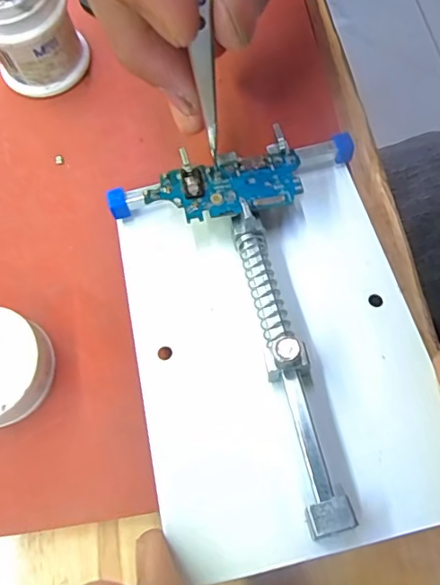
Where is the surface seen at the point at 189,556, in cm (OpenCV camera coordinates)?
(-0.7, 6.4, 12.5)

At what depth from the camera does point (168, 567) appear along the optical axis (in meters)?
0.12

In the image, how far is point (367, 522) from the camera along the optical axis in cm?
12.3

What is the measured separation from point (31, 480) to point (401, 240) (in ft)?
0.46

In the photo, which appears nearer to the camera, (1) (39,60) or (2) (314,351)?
(2) (314,351)

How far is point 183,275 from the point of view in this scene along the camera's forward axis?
0.528 feet

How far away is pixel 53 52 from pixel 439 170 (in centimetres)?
24.0

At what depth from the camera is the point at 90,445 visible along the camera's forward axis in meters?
0.15

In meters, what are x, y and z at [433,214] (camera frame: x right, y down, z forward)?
(0.130, -0.048, 0.307)

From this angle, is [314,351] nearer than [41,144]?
Yes

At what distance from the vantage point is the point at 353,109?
194mm

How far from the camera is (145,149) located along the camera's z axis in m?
0.19

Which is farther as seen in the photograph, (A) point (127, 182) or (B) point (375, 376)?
(A) point (127, 182)

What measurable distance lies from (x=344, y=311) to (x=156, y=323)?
0.06 m

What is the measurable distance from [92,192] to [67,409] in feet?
0.25

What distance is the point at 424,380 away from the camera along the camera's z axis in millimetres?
138

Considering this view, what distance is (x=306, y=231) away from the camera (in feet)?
0.54

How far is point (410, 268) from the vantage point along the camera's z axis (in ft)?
0.56

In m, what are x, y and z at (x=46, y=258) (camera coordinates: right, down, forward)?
(-0.059, -0.012, 0.174)

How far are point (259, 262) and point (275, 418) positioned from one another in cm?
4.9

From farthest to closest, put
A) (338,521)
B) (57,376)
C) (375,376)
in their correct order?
1. (57,376)
2. (375,376)
3. (338,521)

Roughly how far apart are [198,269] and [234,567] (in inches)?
3.29

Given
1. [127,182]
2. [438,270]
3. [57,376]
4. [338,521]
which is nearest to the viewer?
[338,521]
